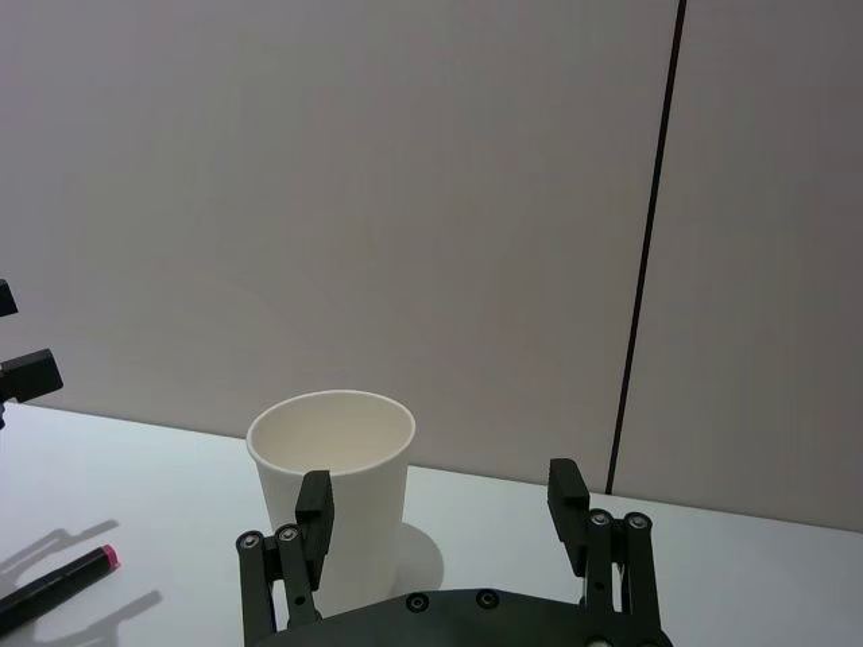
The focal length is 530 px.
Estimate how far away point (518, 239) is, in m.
0.35
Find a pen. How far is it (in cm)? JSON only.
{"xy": [58, 584], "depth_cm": 30.8}
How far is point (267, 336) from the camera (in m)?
0.44
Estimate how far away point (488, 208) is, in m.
0.35
